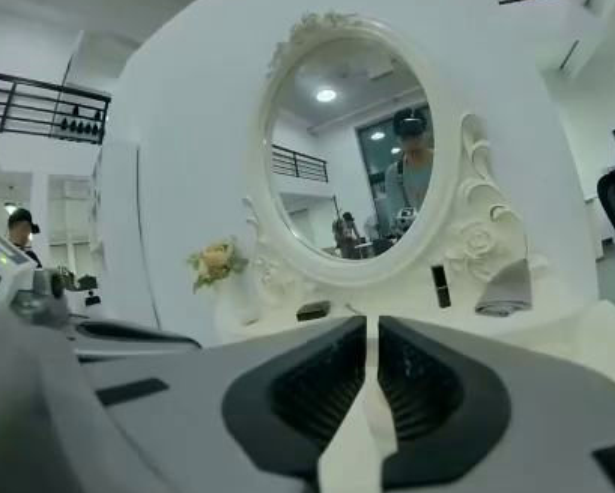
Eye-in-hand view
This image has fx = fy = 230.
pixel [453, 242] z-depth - 34.4 centimeters
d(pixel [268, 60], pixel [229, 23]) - 47.3 centimeters
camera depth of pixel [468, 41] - 26.3 centimeters
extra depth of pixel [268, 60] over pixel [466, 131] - 27.8 centimeters
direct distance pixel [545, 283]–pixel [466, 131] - 29.4 centimeters
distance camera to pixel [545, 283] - 23.8 centimeters
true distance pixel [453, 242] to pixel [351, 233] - 23.5 centimeters
